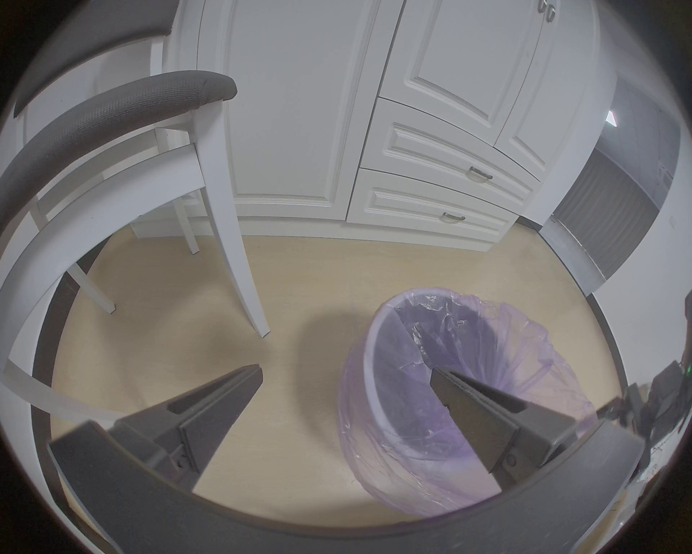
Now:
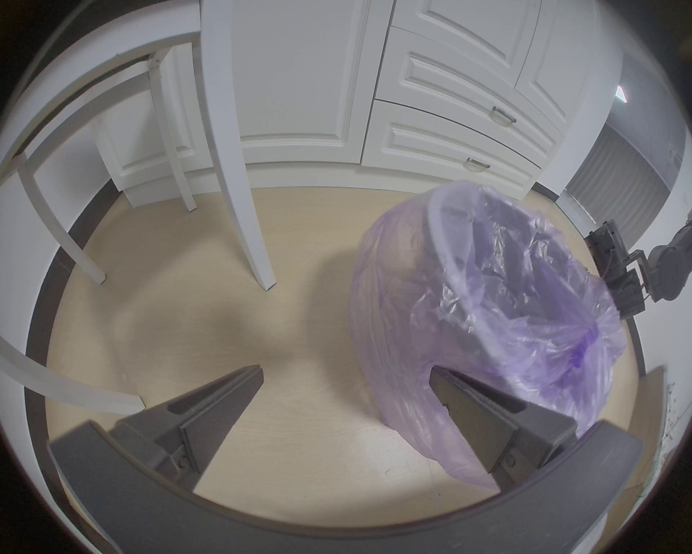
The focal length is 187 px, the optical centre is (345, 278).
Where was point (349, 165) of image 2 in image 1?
[335, 221]
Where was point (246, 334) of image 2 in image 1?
hidden
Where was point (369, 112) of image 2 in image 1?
[355, 179]
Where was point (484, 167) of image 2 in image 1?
[459, 219]
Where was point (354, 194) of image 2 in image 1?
[339, 246]
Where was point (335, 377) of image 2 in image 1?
[314, 409]
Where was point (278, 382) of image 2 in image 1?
[271, 411]
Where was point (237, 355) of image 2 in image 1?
hidden
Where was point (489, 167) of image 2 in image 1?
[464, 218]
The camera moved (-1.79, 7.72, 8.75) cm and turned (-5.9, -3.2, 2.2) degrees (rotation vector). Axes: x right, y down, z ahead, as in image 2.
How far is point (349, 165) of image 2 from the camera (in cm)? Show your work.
Same point in image 1: (335, 221)
Lens distortion: too large to triangulate
Depth by eye ~ 48.4 cm
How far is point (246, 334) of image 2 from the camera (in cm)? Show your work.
Same point in image 1: hidden, so can't triangulate
Depth by eye ~ 27.7 cm
